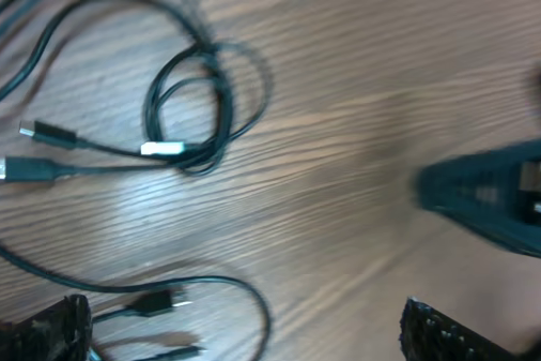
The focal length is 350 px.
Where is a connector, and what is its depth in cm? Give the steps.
Location: (159, 301)
Endpoints: (133, 311), (185, 293)
Apparent span = sqrt((185 - 133)**2 + (311 - 293)**2) = 55 px
True span ~ 4.1 cm
Depth = focal length * true span / apparent span = 350 * 4.1 / 55 = 26.1 cm
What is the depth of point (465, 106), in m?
0.406
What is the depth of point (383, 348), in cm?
36.3
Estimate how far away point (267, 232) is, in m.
0.309
